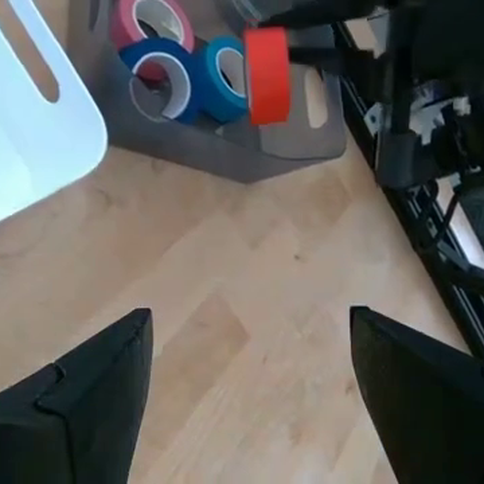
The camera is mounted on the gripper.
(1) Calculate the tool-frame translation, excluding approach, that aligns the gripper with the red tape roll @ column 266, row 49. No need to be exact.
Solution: Move the gripper 2 cm right and 8 cm up.
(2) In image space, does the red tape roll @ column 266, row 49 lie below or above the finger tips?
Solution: The red tape roll @ column 266, row 49 appears above the finger tips in the frame.
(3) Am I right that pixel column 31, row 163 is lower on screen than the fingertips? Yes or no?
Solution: No.
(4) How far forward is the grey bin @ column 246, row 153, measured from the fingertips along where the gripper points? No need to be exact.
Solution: 21 cm forward.
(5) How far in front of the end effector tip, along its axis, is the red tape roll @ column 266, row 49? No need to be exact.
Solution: 19 cm in the pointing direction.
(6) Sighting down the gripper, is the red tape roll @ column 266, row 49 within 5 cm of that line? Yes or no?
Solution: No.
